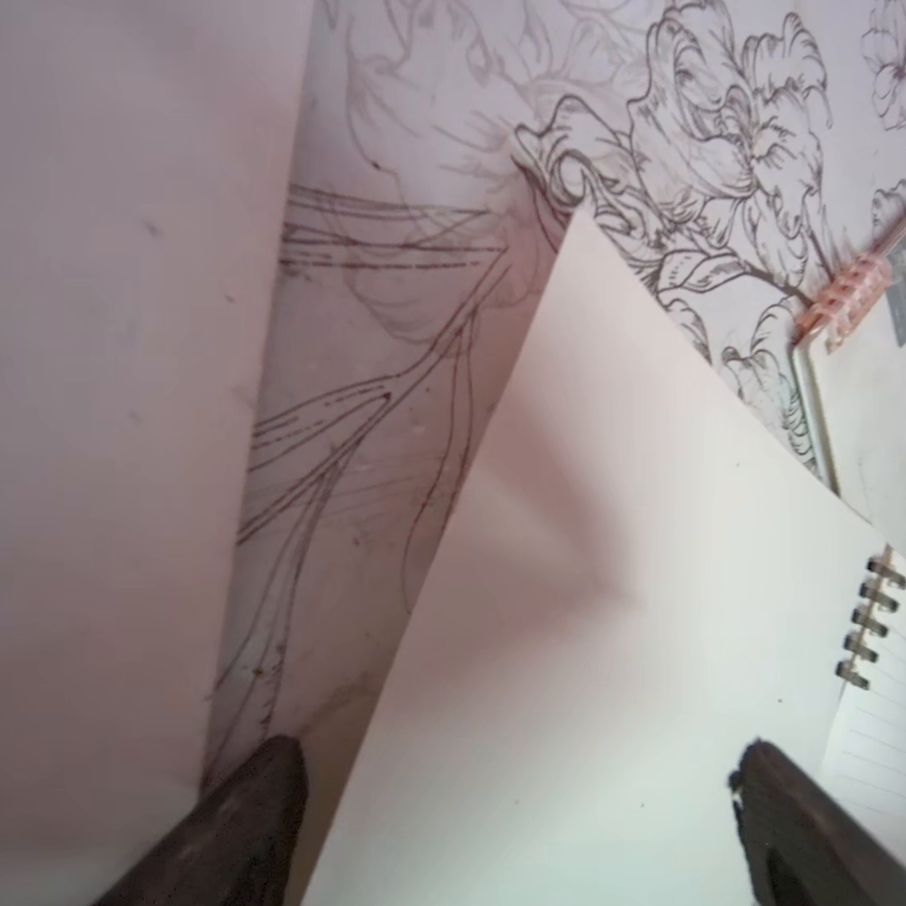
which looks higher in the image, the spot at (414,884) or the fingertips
the fingertips
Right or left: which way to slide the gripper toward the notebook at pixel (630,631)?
right
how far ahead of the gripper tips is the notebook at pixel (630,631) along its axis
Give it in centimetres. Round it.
4
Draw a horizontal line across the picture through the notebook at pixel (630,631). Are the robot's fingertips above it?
no
